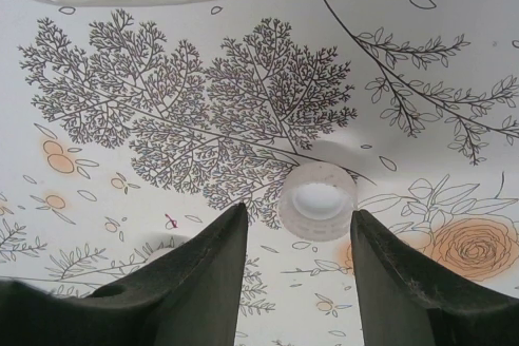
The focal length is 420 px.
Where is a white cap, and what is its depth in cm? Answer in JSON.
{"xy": [318, 204], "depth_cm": 16.2}
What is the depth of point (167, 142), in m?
0.162
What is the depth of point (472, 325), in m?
0.046
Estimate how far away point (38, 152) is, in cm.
17.2
